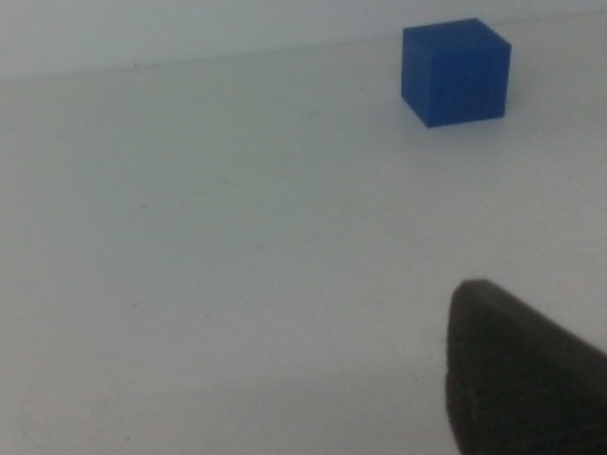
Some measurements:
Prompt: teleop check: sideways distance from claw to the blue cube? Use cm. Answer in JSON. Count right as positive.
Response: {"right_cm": 16}

